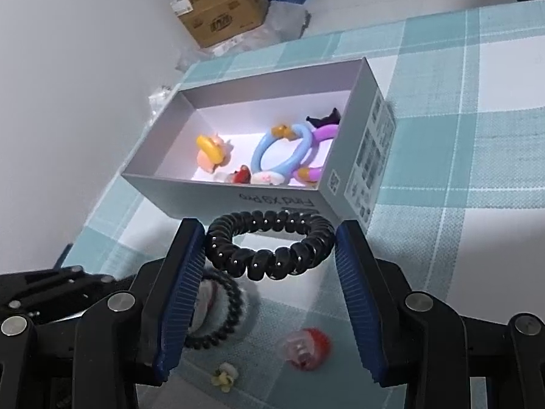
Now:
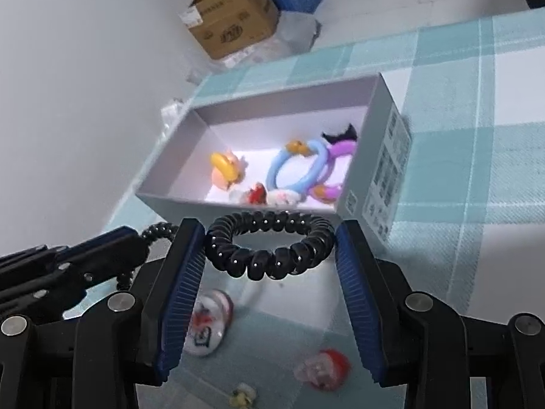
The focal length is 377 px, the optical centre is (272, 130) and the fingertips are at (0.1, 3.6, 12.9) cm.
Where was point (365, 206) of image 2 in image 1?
[348, 186]
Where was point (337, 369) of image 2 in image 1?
[318, 347]
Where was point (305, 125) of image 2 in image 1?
[291, 109]
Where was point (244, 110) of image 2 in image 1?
[231, 93]
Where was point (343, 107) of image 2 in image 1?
[328, 91]
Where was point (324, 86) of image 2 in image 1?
[310, 69]
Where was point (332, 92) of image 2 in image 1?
[317, 76]
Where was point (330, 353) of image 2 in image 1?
[311, 332]
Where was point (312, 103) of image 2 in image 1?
[297, 87]
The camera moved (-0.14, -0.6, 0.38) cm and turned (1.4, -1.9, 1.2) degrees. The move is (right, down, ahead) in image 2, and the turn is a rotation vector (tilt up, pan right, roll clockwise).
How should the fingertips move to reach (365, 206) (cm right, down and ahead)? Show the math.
In image 1: (348, 186)
Lens distortion: too large to triangulate
Depth ≈ 18.6 cm
Right of the camera ≈ 4.7 cm
Down from the camera ≈ 3.9 cm
Offset = (right, down, depth) - fingertips = (4.7, 3.9, 18.6) - (0.1, 3.6, 12.9) = (4.6, 0.3, 5.7) cm
Between the fingers? no
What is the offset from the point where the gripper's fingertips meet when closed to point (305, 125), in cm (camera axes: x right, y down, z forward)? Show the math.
In image 1: (291, 109)
Lens distortion: small
Without the rotation = (291, 109) rotated by (-1.4, 1.9, -1.2) degrees = (303, 118)
Shift in y = 118 - 125 = -7 px, too small to triangulate
Depth ≈ 28.1 cm
Right of the camera = (x - centre x) · depth / focal length = (305 - 272) · 28.1 / 377 = 2.5 cm
Down from the camera = (y - centre y) · depth / focal length = (125 - 130) · 28.1 / 377 = -0.4 cm
Offset = (right, down, depth) - fingertips = (2.5, -0.4, 28.1) - (0.1, 3.6, 12.9) = (2.4, -4.0, 15.2) cm
Between the fingers? no
